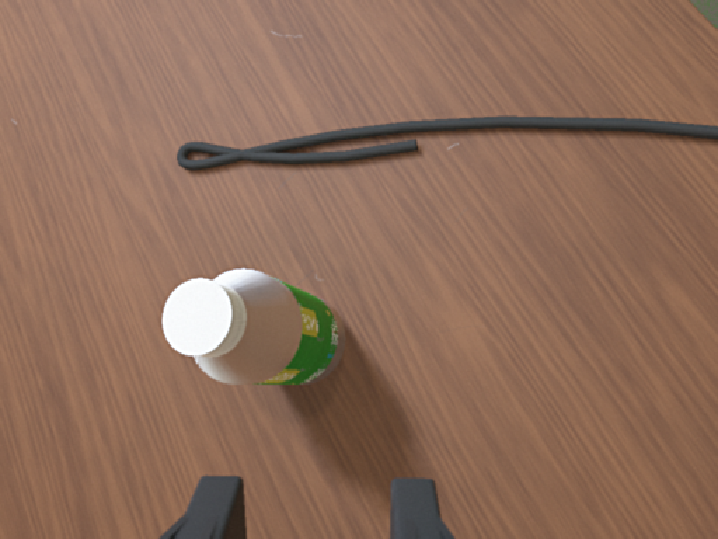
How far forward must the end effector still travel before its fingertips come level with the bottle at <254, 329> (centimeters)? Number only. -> 11.1
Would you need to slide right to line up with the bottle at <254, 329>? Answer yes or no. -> No
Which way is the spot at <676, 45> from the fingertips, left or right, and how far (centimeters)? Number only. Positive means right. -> 17.8
